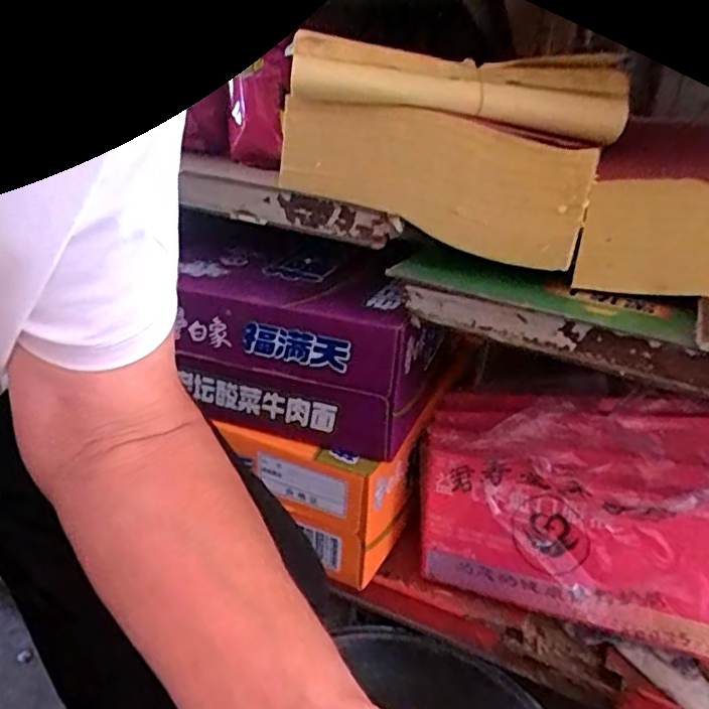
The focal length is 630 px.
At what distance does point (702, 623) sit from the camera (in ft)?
1.99

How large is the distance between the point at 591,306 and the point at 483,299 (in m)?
0.09

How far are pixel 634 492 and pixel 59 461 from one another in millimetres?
532

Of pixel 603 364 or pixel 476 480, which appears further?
pixel 476 480

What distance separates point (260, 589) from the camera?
23.7cm

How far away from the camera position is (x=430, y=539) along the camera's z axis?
72.5 cm

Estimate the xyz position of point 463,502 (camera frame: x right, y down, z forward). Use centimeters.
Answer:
(12.0, 16.3, 69.6)

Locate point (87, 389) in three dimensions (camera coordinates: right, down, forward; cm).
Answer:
(-11.2, 1.5, 26.5)

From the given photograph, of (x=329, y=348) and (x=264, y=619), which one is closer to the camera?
(x=264, y=619)

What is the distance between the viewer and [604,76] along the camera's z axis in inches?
21.37

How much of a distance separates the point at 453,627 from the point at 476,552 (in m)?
0.09

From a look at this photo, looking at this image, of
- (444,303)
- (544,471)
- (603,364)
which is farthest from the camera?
(544,471)

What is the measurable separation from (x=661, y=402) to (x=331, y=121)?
1.487 ft

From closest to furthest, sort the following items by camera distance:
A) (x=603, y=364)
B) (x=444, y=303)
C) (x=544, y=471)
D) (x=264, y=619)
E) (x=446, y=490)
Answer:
(x=264, y=619), (x=603, y=364), (x=444, y=303), (x=544, y=471), (x=446, y=490)

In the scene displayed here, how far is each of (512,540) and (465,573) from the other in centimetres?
7.6

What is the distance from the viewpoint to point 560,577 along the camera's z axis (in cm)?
64.5

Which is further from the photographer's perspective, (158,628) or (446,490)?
(446,490)

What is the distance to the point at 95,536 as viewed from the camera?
0.26m

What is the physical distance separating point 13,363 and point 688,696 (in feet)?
2.18

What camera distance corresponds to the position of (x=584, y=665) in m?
0.66

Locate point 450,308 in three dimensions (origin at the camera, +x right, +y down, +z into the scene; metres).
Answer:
(0.088, -0.042, 0.576)

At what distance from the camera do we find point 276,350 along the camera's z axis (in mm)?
639

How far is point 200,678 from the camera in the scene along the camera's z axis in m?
0.22
